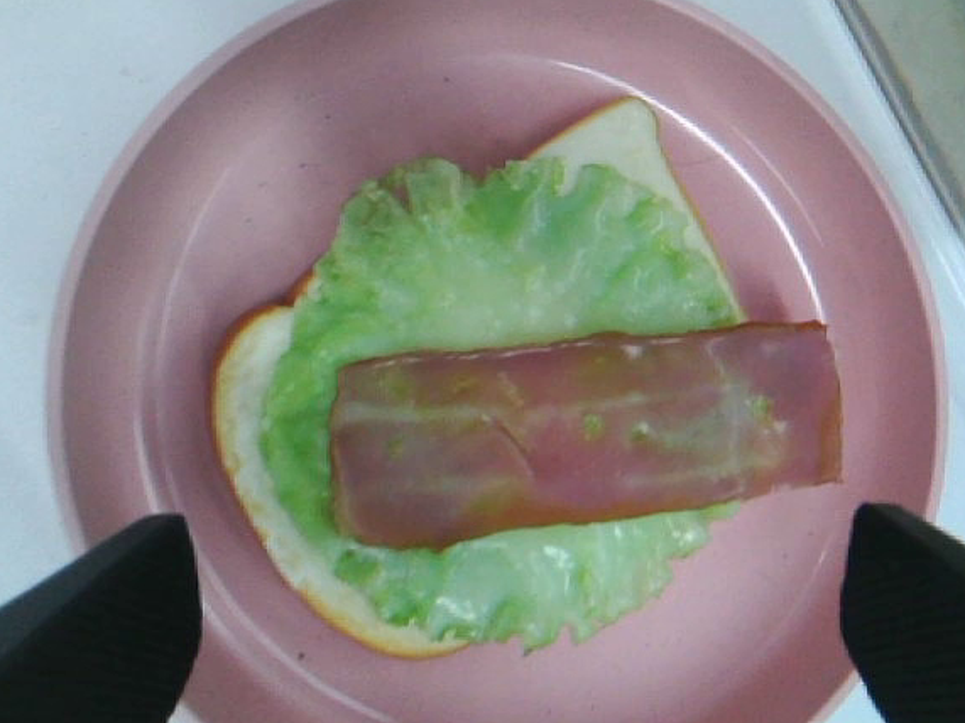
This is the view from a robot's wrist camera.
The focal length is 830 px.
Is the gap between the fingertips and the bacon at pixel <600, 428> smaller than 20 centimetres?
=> Yep.
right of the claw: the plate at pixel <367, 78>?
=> Nope.
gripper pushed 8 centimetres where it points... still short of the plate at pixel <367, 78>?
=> Yep.
